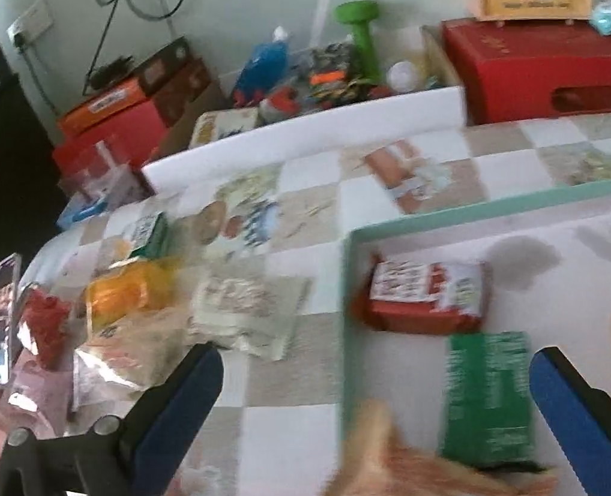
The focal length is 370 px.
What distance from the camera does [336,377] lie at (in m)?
0.215

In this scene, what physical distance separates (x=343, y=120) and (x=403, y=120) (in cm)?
6.5

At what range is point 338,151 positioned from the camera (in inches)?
14.49

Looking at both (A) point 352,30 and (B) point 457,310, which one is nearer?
(B) point 457,310

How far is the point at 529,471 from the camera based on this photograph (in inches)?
4.63

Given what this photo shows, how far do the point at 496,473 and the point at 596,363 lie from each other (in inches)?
3.53

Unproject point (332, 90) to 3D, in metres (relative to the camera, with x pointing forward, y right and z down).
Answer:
(0.524, 0.034, -0.238)

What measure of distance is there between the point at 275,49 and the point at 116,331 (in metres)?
0.500

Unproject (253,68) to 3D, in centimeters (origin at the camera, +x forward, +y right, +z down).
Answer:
(57.7, -9.9, -30.3)

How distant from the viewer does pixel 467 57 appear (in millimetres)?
402

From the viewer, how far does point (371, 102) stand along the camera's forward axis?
0.366 metres

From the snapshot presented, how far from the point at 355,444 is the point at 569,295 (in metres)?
0.163

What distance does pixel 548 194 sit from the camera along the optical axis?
214mm

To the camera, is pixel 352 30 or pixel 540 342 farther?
pixel 352 30

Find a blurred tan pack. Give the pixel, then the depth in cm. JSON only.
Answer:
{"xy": [427, 489], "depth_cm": 10.4}

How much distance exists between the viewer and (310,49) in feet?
2.013

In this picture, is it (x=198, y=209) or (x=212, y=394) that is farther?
(x=198, y=209)

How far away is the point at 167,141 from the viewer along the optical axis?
0.515 metres
